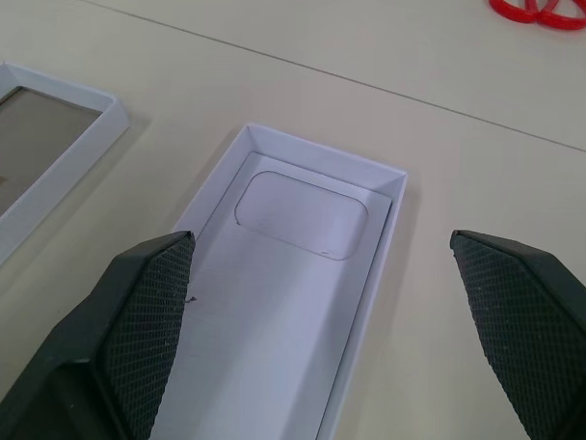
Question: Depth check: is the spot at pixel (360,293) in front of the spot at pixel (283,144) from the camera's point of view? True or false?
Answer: True.

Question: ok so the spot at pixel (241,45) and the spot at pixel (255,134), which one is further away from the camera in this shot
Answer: The farther one is the spot at pixel (241,45).

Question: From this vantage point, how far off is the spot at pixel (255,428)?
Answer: Its depth is about 15.8 cm.

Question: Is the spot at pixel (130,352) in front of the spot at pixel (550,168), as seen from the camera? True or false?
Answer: True.

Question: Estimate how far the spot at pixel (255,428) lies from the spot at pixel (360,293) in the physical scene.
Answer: It's about 7.7 cm.

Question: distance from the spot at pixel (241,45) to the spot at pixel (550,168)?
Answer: Around 24.1 cm.

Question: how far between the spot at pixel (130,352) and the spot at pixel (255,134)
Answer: 18.3 cm or so.

